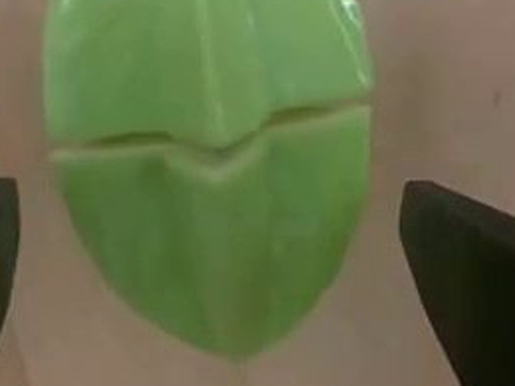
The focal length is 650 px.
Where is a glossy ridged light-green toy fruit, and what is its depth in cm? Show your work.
Pixel: (210, 68)
Opposite edges: (55, 161), (369, 120)
Size in pixels = sqrt((369 - 55)^2 + (161 - 120)^2) = 317 px
True size: about 4.9 cm
Distance from the camera = focal length * true size / size in pixels = 650 * 4.9 / 317 = 10.0 cm
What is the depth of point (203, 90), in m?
0.092
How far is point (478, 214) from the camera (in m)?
0.090
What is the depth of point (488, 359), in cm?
8.8
